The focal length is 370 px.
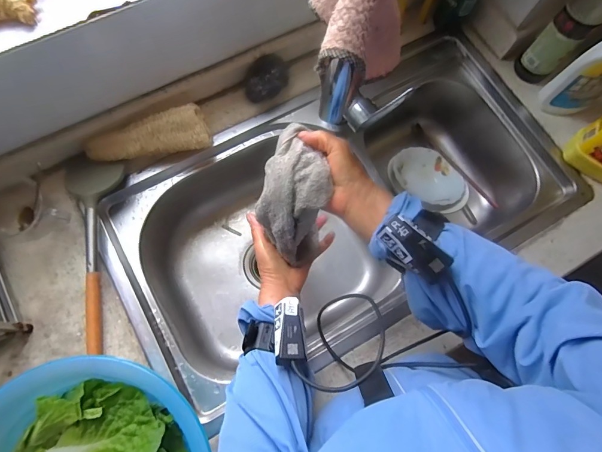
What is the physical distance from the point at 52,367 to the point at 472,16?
90.3cm

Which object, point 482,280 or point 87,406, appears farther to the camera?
point 87,406

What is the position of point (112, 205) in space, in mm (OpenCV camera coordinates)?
(-313, -33, 599)

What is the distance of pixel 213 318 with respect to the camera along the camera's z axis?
711 mm

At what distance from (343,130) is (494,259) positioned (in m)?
0.381

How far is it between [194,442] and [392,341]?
30.5 cm

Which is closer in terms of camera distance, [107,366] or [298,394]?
[298,394]

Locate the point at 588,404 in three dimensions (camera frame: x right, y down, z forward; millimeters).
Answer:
(186, 115, 241)

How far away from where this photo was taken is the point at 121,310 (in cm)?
54.2

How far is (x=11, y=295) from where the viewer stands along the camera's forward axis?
52.9 cm

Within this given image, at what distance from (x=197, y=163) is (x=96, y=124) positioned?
16.4 cm

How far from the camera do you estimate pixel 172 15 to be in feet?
2.551

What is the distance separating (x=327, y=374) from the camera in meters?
0.530

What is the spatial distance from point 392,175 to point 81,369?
62.1cm

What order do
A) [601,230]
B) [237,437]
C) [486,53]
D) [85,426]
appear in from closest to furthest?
1. [237,437]
2. [85,426]
3. [601,230]
4. [486,53]

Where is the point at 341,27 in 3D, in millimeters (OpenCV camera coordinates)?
(33, -160, 298)

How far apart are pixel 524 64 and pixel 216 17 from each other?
620 mm

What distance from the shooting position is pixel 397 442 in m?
0.249

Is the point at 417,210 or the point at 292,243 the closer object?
the point at 417,210

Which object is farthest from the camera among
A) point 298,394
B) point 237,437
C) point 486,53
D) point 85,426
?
point 486,53

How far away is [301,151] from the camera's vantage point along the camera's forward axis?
0.404 meters

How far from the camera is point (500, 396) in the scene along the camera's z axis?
26.0 centimetres

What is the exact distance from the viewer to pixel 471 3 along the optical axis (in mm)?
670
